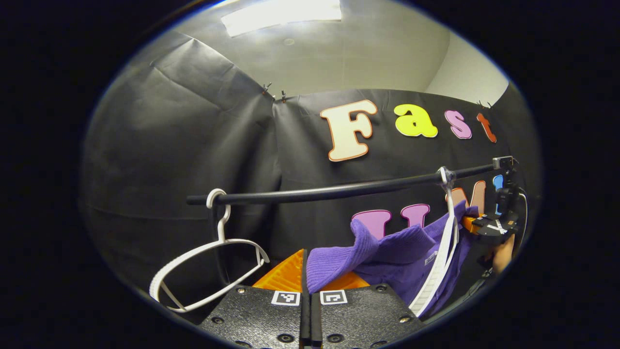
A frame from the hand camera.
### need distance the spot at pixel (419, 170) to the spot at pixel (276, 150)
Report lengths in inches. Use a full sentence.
The direct distance between the spot at pixel (419, 170) and the spot at pixel (276, 150) works out to 23.3 in.

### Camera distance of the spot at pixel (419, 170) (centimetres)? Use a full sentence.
In camera coordinates, the spot at pixel (419, 170) has a depth of 50.5 cm.

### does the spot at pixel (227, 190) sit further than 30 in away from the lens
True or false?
False.

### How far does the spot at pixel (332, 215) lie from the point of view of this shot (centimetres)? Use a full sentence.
In camera coordinates, the spot at pixel (332, 215) has a depth of 54.5 cm.

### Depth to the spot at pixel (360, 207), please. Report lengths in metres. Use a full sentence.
Looking through the camera, the spot at pixel (360, 207) is about 0.539 m away.

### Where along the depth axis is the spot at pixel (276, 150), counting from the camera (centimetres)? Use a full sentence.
The spot at pixel (276, 150) is at a depth of 62.3 cm.

